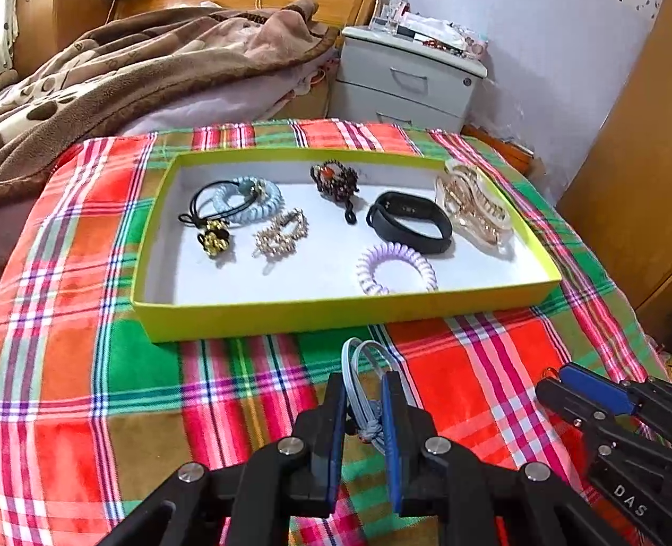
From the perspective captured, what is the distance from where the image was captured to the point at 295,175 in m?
0.266

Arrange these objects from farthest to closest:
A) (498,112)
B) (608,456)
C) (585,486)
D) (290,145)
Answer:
(498,112) > (290,145) > (585,486) > (608,456)

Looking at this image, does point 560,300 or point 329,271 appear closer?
point 329,271

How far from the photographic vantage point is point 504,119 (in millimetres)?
990

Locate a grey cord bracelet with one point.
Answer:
[362, 374]

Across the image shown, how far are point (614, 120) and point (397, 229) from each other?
1348mm

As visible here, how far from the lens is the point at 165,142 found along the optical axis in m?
0.288

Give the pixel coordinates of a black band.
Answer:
(410, 222)

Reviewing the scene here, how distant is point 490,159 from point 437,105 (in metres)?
0.505

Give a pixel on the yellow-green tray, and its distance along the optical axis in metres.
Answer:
[314, 313], 0.163 metres

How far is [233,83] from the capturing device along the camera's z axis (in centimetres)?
50.7

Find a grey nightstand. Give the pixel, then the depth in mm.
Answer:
[410, 76], 759 mm

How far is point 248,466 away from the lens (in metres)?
0.067

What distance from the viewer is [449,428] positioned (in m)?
0.152

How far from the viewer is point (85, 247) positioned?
19.0 centimetres

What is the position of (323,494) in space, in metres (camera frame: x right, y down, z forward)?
(-0.004, 0.051, 0.063)

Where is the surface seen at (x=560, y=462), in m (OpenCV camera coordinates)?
(0.137, 0.115, 0.140)

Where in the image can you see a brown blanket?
(102, 76)

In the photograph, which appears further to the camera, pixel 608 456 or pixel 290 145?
pixel 290 145

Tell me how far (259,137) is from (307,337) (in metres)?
0.235

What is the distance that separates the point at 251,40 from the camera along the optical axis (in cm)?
73.9

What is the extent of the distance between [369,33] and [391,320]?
0.853 meters
